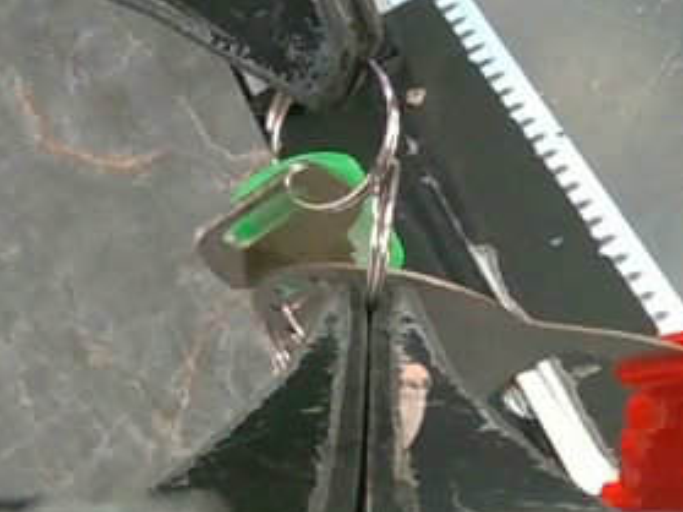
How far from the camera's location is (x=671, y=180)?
483mm

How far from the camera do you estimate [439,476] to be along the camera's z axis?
8.5cm

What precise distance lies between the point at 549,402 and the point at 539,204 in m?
0.10

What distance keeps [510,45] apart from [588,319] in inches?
6.24

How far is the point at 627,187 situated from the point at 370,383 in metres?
0.40

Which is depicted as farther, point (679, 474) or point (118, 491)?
point (118, 491)

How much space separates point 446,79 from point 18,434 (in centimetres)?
27.5

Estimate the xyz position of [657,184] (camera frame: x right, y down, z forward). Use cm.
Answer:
(14.7, -3.3, 48.4)

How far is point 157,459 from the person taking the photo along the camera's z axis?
0.50 meters

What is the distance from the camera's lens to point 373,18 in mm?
150

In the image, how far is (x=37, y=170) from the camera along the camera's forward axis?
594mm

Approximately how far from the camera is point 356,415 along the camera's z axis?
0.332 ft

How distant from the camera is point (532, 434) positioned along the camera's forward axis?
458 millimetres

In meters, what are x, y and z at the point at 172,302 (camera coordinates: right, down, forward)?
(-0.083, 0.022, 0.533)

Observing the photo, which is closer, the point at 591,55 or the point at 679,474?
the point at 679,474

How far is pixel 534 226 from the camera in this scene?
0.49m

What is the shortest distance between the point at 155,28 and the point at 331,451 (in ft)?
1.83

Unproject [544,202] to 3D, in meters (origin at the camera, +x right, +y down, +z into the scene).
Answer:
(0.096, -0.026, 0.495)

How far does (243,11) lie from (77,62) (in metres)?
0.50

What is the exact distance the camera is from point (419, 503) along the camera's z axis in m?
0.08
